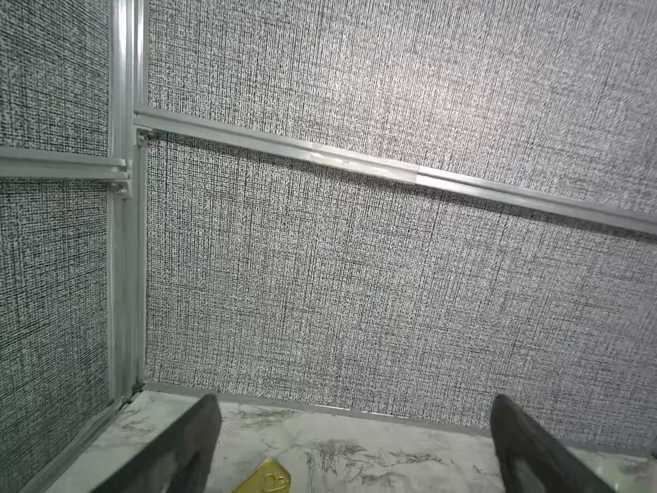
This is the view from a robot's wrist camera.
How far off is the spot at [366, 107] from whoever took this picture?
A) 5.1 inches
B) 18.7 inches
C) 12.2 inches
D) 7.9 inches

B) 18.7 inches

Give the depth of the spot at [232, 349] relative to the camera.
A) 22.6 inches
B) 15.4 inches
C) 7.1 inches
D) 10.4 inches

A) 22.6 inches

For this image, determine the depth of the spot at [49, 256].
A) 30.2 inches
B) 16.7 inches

B) 16.7 inches

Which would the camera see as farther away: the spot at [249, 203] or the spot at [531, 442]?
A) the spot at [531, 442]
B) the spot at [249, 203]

B) the spot at [249, 203]

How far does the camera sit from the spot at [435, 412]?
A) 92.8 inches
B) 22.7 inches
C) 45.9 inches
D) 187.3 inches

B) 22.7 inches

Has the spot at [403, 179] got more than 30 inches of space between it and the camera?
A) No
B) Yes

A) No

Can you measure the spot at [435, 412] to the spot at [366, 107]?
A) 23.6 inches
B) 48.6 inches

A) 23.6 inches

